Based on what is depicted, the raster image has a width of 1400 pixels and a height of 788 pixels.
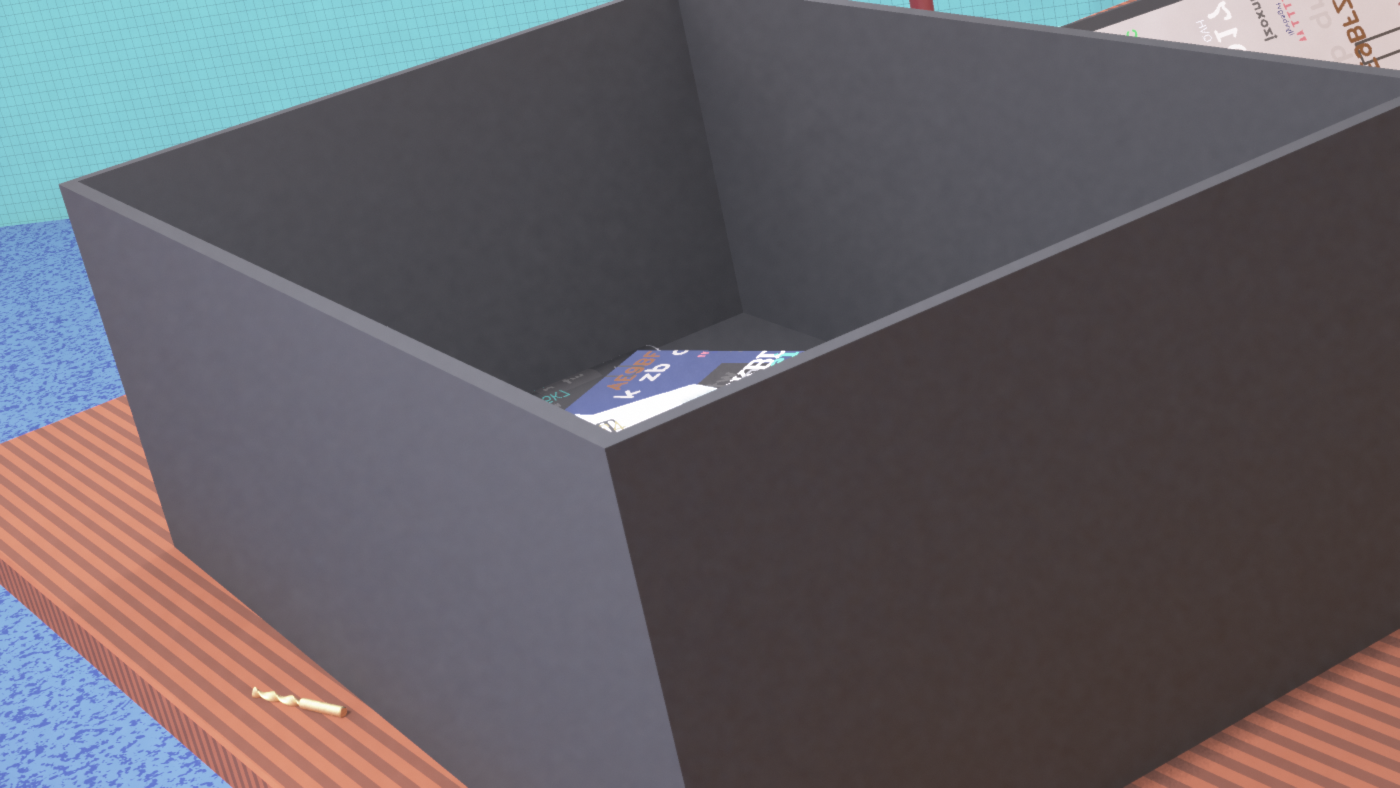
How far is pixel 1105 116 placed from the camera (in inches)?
42.35

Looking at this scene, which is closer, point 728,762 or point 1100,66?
point 728,762

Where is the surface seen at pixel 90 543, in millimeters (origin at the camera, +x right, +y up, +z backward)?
(-357, -88, -1325)

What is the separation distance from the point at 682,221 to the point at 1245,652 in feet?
1.981

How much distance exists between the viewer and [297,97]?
4455mm

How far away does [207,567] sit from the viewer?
4.080 feet

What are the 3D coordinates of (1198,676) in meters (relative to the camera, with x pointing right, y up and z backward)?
(0.195, -0.111, -0.888)

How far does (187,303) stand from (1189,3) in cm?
60.0

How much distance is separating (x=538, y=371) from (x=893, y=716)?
615 mm

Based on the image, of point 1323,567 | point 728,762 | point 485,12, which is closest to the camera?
point 728,762

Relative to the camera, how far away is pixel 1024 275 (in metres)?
0.796

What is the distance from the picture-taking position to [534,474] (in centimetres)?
77.9

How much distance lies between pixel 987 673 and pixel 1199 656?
107 mm

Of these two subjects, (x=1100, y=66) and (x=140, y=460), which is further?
(x=140, y=460)

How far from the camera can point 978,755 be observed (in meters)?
0.835

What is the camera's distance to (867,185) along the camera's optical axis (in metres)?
1.276

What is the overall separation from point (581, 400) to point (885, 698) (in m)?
0.440

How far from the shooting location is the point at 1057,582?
837mm

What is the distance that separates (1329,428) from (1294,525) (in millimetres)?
41

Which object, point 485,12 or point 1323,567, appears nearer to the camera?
point 1323,567

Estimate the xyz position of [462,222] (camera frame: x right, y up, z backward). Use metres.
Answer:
(-0.140, 0.101, -1.337)

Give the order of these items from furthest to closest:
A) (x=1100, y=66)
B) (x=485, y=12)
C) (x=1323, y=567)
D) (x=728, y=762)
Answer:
1. (x=485, y=12)
2. (x=1100, y=66)
3. (x=1323, y=567)
4. (x=728, y=762)

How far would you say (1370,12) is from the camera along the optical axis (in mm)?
1343
